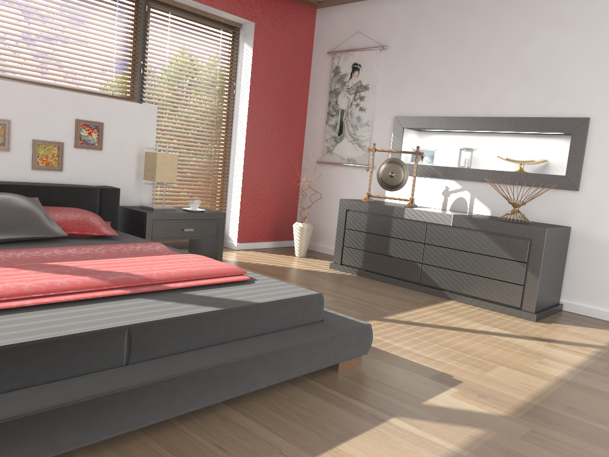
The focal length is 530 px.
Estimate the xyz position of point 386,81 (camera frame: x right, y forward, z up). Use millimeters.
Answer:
(750, 4800, 1339)

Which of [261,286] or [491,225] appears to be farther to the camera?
[491,225]

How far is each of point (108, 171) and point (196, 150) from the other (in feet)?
3.33

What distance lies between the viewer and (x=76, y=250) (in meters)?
2.50

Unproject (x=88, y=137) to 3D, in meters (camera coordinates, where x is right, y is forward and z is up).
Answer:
(-1.53, 3.74, 0.64)

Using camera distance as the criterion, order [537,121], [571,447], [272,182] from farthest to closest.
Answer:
[272,182]
[537,121]
[571,447]

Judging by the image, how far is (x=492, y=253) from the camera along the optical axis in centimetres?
359

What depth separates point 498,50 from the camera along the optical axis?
4.10 metres

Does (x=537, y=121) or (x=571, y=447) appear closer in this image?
(x=571, y=447)

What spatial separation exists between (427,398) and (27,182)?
2.77m

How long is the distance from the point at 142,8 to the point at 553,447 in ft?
13.4

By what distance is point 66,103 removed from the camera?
11.8 feet

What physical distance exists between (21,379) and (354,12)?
456 centimetres

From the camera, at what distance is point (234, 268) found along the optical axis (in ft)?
7.93

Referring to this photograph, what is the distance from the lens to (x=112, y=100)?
3837 mm

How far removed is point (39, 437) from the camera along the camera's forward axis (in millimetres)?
1297

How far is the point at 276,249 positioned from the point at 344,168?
3.45 ft

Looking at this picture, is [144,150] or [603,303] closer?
[603,303]

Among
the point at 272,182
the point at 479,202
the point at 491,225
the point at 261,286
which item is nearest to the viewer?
the point at 261,286

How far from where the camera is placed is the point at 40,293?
1.75 m

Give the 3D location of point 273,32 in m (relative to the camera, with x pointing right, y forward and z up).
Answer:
(-0.29, 4.98, 1.85)

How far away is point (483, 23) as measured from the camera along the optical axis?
13.7 feet

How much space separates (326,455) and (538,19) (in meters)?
3.61
